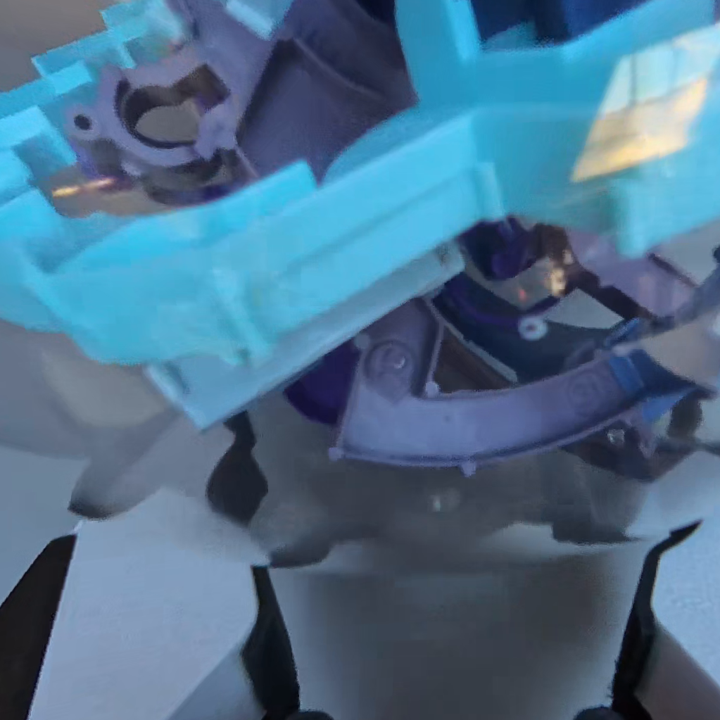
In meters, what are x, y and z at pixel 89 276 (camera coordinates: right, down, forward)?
(-0.019, -0.006, 0.046)

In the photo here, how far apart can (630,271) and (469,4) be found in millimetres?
27

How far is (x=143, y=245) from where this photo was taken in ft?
0.15

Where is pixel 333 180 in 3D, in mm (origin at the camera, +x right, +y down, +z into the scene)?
(-1, -13, 46)

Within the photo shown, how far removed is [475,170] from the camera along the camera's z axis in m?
0.05

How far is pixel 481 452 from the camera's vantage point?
3.01 inches

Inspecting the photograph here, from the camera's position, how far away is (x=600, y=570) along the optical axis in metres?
0.14

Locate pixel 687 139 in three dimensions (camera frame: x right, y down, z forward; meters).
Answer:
(0.024, -0.016, 0.039)

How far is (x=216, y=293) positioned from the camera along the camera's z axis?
4.9 cm

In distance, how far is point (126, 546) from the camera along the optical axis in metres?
0.09

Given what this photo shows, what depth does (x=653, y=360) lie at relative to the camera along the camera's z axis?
57 millimetres

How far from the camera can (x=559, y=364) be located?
66 mm

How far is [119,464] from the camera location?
91 mm
